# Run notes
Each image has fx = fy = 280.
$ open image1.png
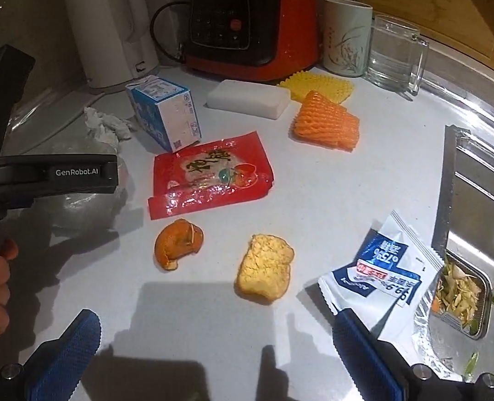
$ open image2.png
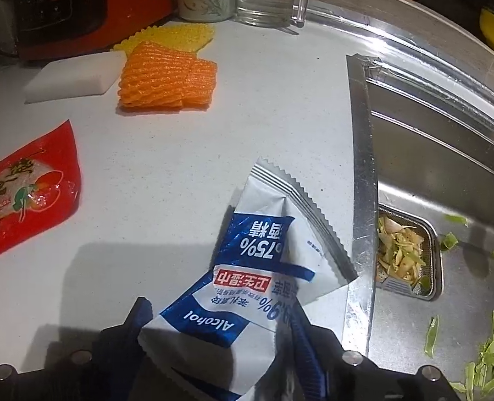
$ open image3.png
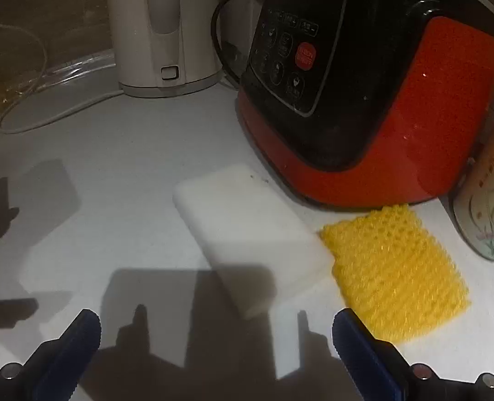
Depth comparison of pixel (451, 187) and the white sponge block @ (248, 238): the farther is pixel (451, 187).
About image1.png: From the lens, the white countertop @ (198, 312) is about 18.7 cm away.
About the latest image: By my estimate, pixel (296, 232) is 16.6 cm from the camera.
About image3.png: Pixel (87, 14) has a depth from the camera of 34.0 cm.
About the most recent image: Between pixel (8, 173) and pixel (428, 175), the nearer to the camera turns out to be pixel (428, 175).
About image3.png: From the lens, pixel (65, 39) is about 34.9 cm away.
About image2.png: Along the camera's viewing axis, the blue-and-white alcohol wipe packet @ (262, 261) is 11.4 cm out.
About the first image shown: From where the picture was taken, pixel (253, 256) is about 20.5 cm away.
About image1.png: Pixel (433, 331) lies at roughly 16.8 cm from the camera.
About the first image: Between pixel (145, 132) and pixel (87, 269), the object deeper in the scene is pixel (145, 132).
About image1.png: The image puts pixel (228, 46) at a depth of 38.8 cm.
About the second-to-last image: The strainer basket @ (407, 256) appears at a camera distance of 39.0 cm.
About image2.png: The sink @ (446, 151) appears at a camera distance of 36.4 cm.
